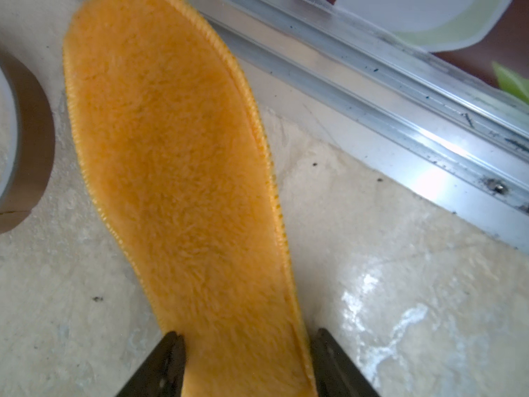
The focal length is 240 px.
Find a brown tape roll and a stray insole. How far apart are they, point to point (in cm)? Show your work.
Brown tape roll: at (34, 145), depth ≈ 10.3 cm
Stray insole: at (173, 163), depth ≈ 9.6 cm
Offset in the image plane ≈ 6.4 cm
Depth offset = 10.3 - 9.6 = 0.7 cm
Total distance = √(offset in the image plane² + depth offset²) = √(6.4² + 0.7²) = 6.4 cm
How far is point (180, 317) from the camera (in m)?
0.096
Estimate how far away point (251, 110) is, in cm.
9.2
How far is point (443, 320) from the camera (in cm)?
9.2
